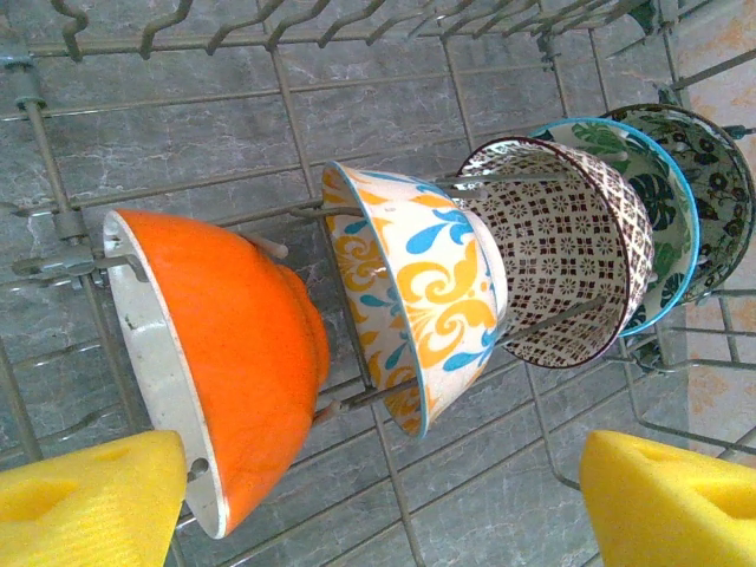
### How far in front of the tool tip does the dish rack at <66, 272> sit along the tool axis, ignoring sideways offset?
9.8 centimeters

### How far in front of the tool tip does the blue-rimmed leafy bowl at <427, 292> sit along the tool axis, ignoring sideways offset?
6.4 centimeters

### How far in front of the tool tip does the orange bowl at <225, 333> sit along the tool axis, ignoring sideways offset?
3.9 centimeters

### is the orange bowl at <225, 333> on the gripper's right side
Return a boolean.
false

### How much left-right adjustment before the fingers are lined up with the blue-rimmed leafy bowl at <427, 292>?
right 1.4 centimeters

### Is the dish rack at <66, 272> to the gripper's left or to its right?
left

